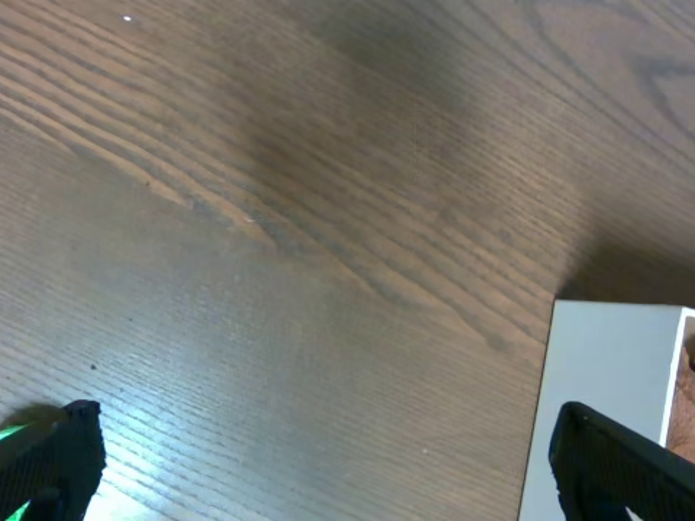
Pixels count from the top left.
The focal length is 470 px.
Q1. Farther one, pixel (35,214) or pixel (433,31)?
A1. pixel (433,31)

Q2. What's the z-distance of pixel (230,484) from the camera in metres?
A2. 0.289

Q3. Need to know if pixel (548,78) is further from the camera than pixel (607,413).
A3. yes

Q4. Pixel (581,387) is how far from the camera in metres?
A4. 0.304

Q5. Depth reading at pixel (325,26) in metres?
A5. 0.319

Q6. How far apart, point to point, are pixel (607,413) and pixel (548,78) in metres?
A6. 0.238

